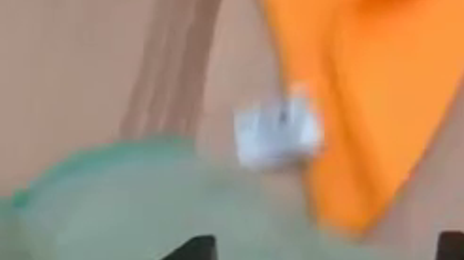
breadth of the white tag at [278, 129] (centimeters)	2.9
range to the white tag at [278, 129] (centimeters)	21.1
